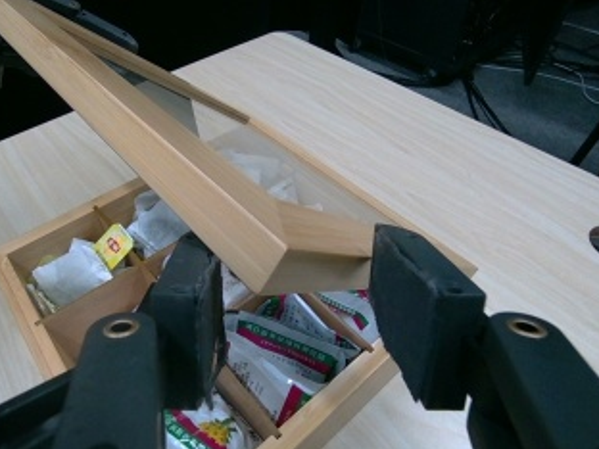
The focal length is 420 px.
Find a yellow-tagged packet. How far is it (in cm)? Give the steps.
Pixel: (116, 242)
Opposite edges: (103, 256), (127, 232)
Size in pixels = sqrt((127 - 103)^2 + (256 - 232)^2) = 34 px
True size: about 2.4 cm
Depth = focal length * true size / size in pixels = 420 * 2.4 / 34 = 29.6 cm
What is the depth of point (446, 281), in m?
0.07
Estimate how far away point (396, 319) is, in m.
0.09
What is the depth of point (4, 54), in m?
0.23
